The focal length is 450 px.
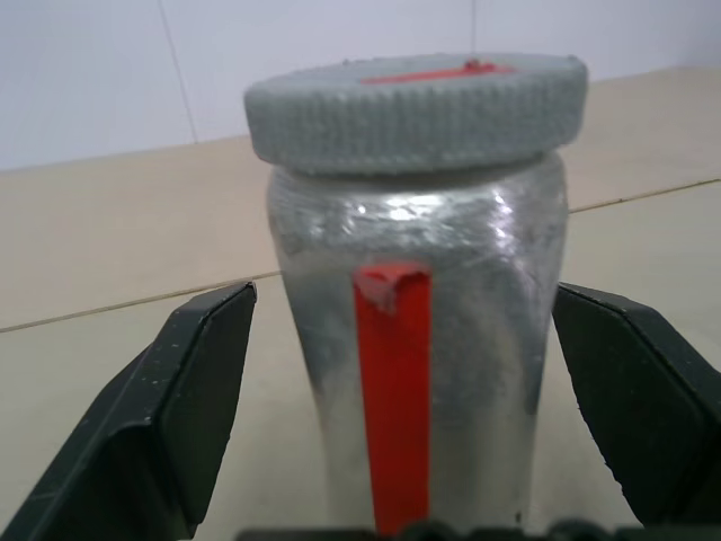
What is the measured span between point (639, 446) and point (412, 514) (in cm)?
3.7

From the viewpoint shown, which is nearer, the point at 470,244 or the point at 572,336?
the point at 470,244

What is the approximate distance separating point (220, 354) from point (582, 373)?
0.067m

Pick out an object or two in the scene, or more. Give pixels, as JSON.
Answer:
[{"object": "grey lid", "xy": [418, 106]}]

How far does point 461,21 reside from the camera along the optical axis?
612 mm

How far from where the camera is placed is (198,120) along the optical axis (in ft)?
1.848

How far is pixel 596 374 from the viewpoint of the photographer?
3.11 inches

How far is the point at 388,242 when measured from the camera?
55mm

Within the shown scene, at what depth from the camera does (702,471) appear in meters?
0.058

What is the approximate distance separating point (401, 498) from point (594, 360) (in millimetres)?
42

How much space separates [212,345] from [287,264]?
22 mm

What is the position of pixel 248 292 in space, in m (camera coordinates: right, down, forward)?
(-0.025, 0.004, 0.096)

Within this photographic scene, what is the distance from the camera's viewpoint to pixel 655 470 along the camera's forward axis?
6.5cm

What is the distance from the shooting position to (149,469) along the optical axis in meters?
0.058

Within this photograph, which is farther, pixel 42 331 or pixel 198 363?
pixel 42 331

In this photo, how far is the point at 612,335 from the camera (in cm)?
7.5

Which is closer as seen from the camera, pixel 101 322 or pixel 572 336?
pixel 572 336

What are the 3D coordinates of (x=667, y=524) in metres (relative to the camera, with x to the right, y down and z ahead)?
(0.043, 0.036, 0.062)
